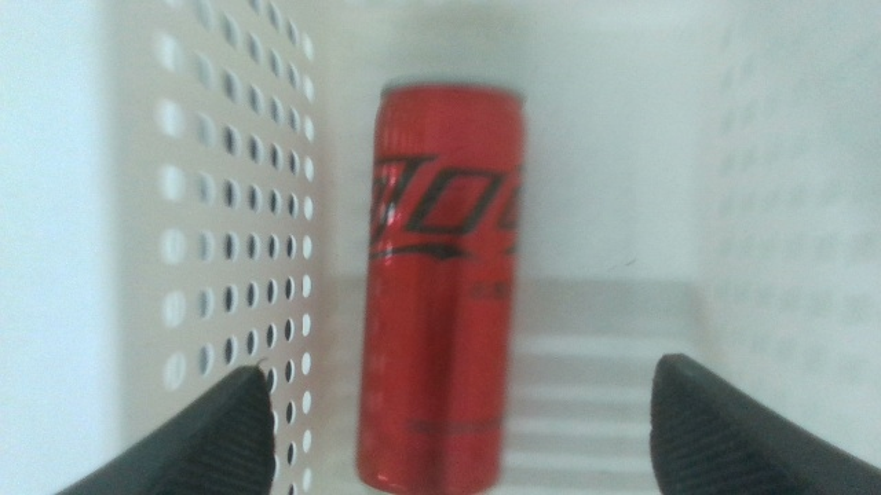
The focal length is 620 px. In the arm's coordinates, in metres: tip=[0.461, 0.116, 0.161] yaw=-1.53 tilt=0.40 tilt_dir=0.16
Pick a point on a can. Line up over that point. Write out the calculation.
Can: at (443, 277)
Spot straight below the gripper: (471, 335)
Gap right in the picture ≈ -0.008 m
Gap up in the picture ≈ 0.020 m
Picture right, in the arm's axes = (cos(yaw), sin(yaw)) = (cos(-1.53), sin(-1.53)) = (0.041, -0.999)
Picture up, in the arm's axes = (-sin(yaw), cos(yaw)) = (0.999, 0.041)
Move = gap right · picture right + gap up · picture up = -0.008 · (0.041, -0.999) + 0.020 · (0.999, 0.041) = (0.020, 0.009) m
Target = tip + move = (0.461, 0.116) + (0.020, 0.009) = (0.481, 0.125) m
Length of the move = √(0.020² + 0.009²) = 0.022 m
Lined up before moving (within 0.02 m)? 0.022 ≥ 0.02, so no
